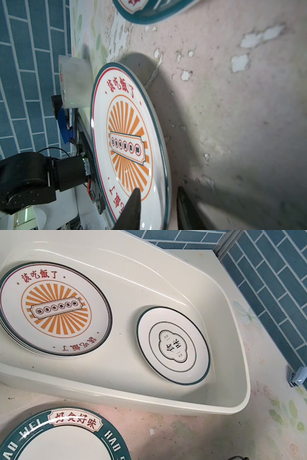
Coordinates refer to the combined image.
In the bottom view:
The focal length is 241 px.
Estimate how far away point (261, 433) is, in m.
0.545
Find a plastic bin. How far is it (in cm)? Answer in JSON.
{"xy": [76, 230], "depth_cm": 44.8}
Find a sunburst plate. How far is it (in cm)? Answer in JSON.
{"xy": [55, 309], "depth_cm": 40.8}
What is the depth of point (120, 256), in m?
0.504
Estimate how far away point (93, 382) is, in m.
0.403
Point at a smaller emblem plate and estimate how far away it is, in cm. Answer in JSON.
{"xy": [172, 345], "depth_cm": 51.9}
